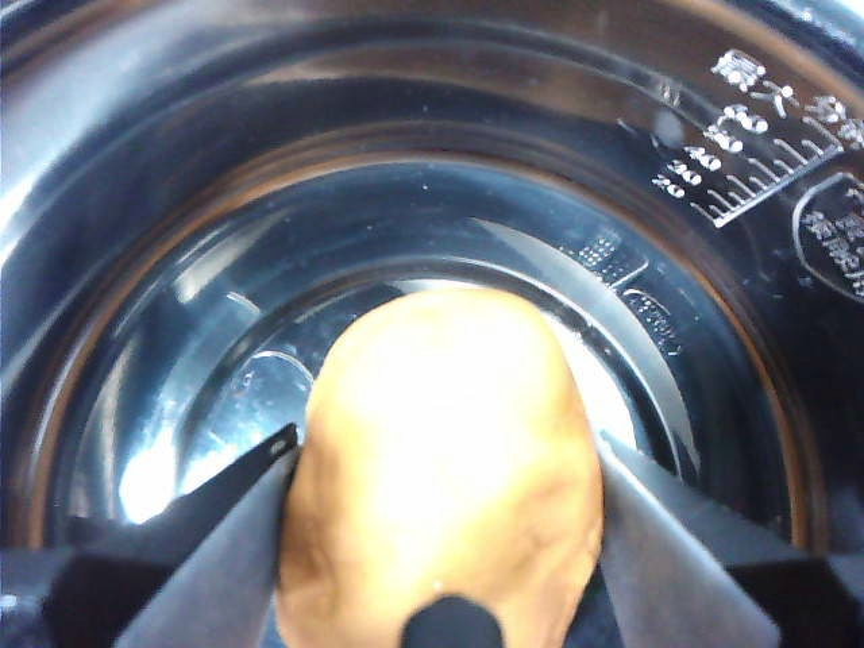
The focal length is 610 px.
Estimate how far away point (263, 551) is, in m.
0.109
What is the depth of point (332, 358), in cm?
11.1
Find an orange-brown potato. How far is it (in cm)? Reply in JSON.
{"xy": [448, 475], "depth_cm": 9.4}
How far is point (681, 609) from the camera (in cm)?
9.5
